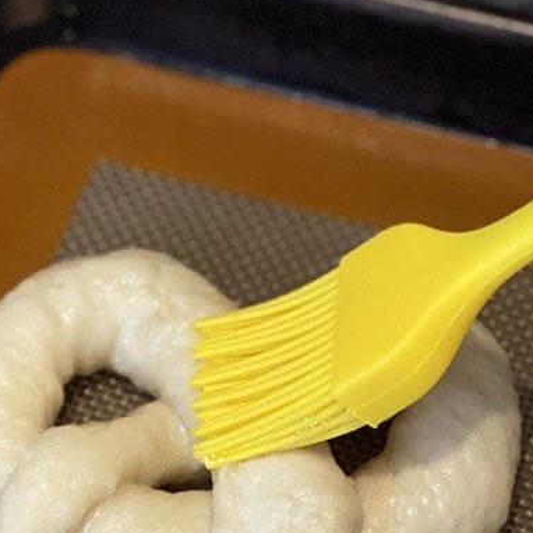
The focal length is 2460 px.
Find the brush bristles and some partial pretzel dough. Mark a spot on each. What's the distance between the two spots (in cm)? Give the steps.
Brush bristles: pixel (268, 376), depth ≈ 46.9 cm
Partial pretzel dough: pixel (251, 509), depth ≈ 45.9 cm
Difference in the image plane ≈ 2.5 cm
Depth difference = 46.9 − 45.9 = 1.0 cm
Straight-line distance = √(difference in the image plane² + depth difference²) = √(2.5² + 1.0²) = 2.7 cm
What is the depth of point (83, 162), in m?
0.542
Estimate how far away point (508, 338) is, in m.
0.516
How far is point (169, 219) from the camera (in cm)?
53.2
